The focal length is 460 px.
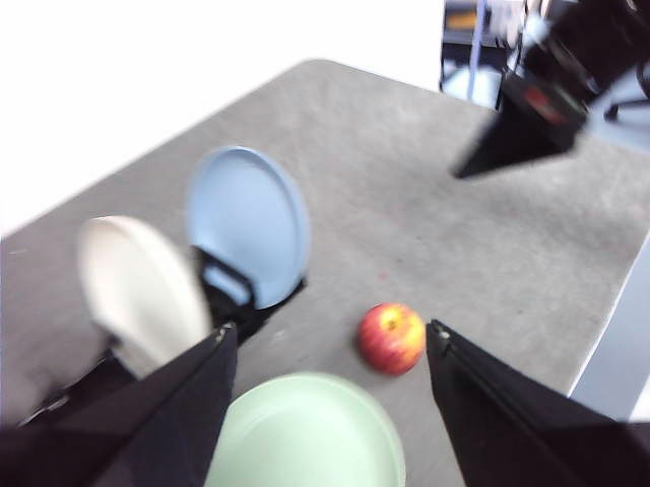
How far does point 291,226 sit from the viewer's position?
0.531 meters

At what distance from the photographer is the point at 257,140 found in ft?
2.809

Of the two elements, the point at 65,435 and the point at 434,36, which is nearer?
the point at 65,435

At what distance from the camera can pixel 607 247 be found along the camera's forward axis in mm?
624

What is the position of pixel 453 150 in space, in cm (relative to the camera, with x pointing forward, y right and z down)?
(79.2, 20.7, -16.1)

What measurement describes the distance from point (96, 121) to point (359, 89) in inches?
19.46

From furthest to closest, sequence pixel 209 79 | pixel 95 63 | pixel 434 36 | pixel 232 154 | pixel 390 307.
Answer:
pixel 434 36, pixel 209 79, pixel 95 63, pixel 232 154, pixel 390 307

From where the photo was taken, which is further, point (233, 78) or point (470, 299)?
point (233, 78)

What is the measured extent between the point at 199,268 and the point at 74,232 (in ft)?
0.962

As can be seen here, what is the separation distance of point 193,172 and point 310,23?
46.9 cm

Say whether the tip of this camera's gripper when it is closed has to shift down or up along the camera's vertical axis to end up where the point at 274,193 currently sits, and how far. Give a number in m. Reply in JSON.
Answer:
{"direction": "up", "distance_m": 0.087}

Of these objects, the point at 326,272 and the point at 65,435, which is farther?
the point at 326,272

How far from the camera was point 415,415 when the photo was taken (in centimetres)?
48.8

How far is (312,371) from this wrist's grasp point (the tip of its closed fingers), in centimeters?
41.6

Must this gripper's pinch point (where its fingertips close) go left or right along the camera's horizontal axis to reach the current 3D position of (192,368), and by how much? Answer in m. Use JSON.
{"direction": "left", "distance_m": 0.028}

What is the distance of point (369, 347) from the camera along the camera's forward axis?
49.6 centimetres

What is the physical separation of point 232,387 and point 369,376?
1.434ft

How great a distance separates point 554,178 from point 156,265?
0.601 metres

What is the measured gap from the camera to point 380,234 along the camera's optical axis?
2.197ft

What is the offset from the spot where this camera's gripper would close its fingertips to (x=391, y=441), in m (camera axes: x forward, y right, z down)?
(0.320, 0.058, 0.167)

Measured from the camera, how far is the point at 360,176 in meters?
0.764

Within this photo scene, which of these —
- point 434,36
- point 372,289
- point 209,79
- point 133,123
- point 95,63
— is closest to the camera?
point 372,289

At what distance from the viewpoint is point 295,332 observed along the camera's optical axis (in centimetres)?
56.9

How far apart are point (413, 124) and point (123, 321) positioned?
0.593 metres

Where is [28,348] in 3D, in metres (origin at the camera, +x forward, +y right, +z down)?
(0.582, -0.382, 0.131)

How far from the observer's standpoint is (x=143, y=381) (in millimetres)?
84

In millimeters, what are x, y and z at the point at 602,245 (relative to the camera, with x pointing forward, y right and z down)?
(627, 365, 1)
